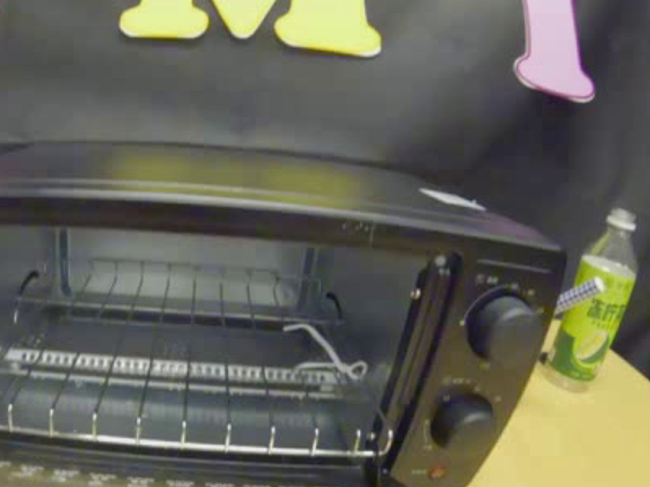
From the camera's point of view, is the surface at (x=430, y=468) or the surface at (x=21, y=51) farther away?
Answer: the surface at (x=21, y=51)
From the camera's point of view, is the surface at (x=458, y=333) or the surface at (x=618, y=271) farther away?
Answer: the surface at (x=618, y=271)
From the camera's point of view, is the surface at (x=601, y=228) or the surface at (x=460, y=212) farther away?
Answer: the surface at (x=601, y=228)
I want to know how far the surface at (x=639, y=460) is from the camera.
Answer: 383 mm
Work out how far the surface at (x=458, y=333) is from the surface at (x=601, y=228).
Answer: 746 mm
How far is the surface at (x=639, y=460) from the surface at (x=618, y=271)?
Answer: 195 mm
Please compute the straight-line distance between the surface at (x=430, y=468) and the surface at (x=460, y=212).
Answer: 162 mm
